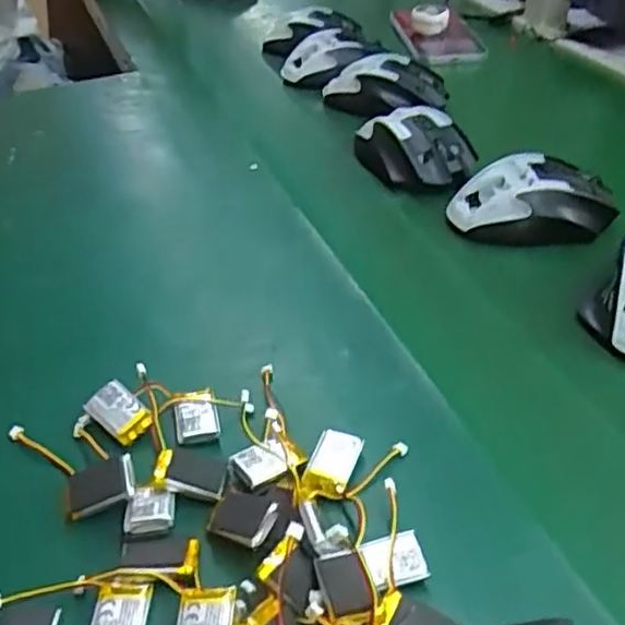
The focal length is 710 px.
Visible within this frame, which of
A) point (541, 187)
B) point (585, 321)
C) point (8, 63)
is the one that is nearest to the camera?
point (585, 321)

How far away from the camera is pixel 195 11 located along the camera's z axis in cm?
99.9

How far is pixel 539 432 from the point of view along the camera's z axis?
0.401 meters

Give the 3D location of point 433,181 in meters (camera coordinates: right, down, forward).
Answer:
(0.093, -0.100, 0.543)

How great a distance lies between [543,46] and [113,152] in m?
0.529

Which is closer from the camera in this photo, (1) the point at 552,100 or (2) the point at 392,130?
(2) the point at 392,130

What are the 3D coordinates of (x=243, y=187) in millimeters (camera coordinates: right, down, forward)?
(-52, -95, 539)

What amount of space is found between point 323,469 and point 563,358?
17.9cm

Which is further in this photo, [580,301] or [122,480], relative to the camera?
[580,301]

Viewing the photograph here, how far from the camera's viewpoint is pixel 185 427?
341 millimetres

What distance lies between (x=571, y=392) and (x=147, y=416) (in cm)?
23.5

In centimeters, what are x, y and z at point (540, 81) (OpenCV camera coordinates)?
(27.2, -27.6, 84.5)

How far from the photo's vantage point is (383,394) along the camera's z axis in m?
0.363

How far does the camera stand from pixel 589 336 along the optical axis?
0.414 m

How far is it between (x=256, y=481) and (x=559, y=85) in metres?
0.699

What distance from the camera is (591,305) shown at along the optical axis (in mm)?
425

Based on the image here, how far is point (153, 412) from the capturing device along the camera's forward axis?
13.67 inches

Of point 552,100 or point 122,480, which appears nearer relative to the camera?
point 122,480

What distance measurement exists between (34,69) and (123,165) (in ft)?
2.204

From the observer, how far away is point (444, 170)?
1.770ft

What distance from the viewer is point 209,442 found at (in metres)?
0.343

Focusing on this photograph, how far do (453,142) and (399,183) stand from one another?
0.177 ft

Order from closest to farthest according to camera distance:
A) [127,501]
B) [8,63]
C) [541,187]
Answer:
[127,501], [541,187], [8,63]
